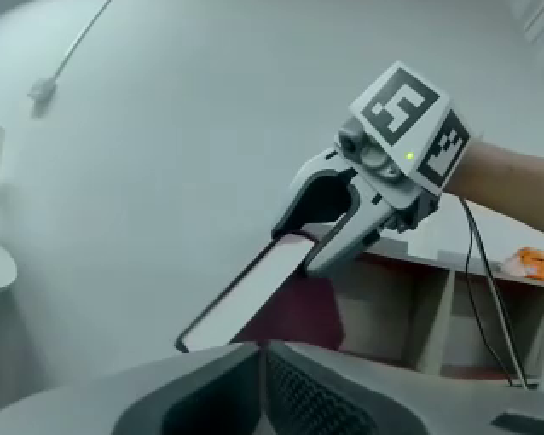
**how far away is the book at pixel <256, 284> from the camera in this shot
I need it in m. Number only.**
0.227

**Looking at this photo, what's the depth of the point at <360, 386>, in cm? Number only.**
6.8

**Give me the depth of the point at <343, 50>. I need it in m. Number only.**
0.764

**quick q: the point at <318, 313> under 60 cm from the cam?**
yep

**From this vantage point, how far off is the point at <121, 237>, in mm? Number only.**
629

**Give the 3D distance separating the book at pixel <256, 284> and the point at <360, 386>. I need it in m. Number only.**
0.164

